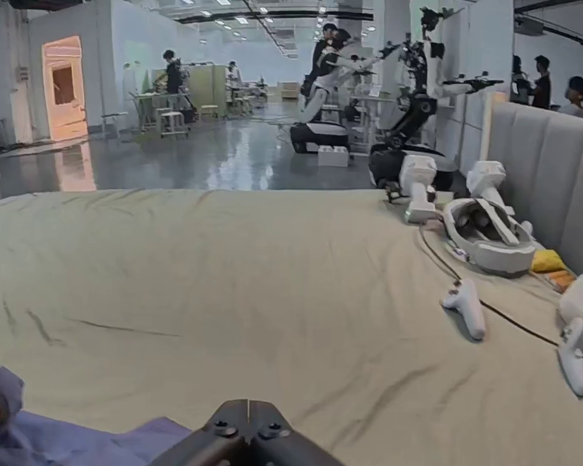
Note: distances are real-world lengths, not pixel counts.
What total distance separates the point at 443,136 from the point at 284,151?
196.4 cm

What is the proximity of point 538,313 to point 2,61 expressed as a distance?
28.679ft

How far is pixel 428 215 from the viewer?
935 mm

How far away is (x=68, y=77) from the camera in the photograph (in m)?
6.05

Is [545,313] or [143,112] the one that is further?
[143,112]

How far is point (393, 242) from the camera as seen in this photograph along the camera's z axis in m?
0.84

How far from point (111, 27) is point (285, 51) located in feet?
11.70

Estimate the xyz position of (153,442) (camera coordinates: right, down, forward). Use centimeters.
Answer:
(-14.6, 22.8, 32.1)

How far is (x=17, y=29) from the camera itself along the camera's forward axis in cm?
517.7

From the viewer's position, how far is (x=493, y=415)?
370mm

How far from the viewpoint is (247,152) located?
4.36m

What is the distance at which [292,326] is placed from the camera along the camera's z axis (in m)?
0.54

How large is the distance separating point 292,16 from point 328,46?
3.67 meters

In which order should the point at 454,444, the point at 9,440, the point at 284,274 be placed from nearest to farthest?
the point at 9,440, the point at 454,444, the point at 284,274

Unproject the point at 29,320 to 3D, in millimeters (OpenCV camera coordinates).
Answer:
(-452, 150, 489)

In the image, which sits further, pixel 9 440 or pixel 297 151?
pixel 297 151

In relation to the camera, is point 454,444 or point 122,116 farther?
point 122,116

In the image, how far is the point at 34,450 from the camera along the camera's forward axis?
259 mm

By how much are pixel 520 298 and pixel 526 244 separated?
14.1 cm

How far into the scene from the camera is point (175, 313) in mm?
549

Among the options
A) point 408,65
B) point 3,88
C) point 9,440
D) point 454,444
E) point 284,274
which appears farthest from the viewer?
point 3,88

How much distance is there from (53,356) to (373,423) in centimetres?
45.7

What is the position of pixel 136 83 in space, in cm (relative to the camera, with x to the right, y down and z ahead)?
(-309.3, -310.6, 637.4)
